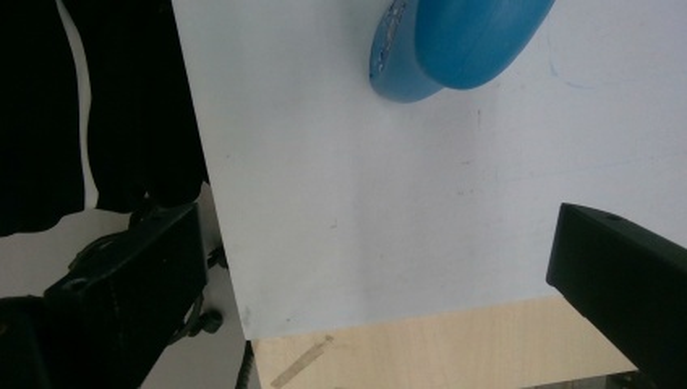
* **pixel (543, 60) distance from viewpoint (m):** 0.29
* **nearer item, pixel (478, 78) vs pixel (679, 112):** pixel (478, 78)
* **farther of pixel (135, 295) and pixel (357, 177):** pixel (357, 177)
